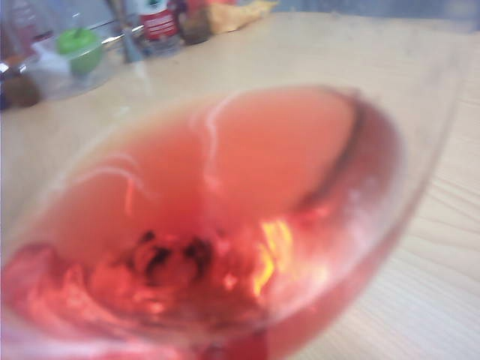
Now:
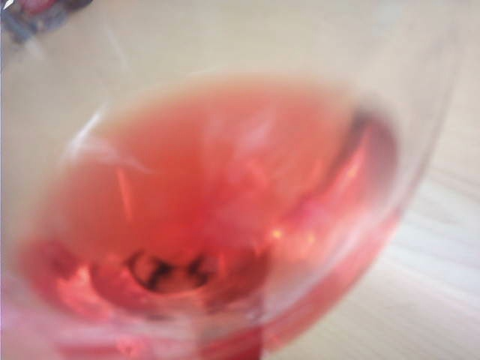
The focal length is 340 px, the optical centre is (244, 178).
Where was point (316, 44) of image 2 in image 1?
[448, 103]
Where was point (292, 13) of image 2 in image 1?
[416, 74]
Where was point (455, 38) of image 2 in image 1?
out of view
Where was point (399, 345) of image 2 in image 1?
out of view
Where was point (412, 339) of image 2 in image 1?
out of view
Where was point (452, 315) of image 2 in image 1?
out of view
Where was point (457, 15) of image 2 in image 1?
out of view
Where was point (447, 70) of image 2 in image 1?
out of view
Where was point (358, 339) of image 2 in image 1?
out of view
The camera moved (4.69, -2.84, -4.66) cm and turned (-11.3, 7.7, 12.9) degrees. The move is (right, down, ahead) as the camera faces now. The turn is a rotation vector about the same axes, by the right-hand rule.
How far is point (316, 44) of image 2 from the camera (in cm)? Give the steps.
Match in image 1: (448, 103)
Lens distortion: small
Without the rotation = (448, 103) rotated by (11.3, -7.7, -12.9) degrees = (374, -4)
Shift in x = 374 - 316 = 58 px
Pixels from centre = 374 - 244 = 130 px
Depth = (focal length * move right - pixels from centre * move ahead) / shift = (340 * 4.69 - 130 * (-4.66)) / 58 = (1594.6 - (-605.8)) / 58 = 2200.4 / 58 = 37.9 cm
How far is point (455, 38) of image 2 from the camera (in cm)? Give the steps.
Match in image 1: out of view, so can't triangulate
Estimated depth ~ 31.7 cm
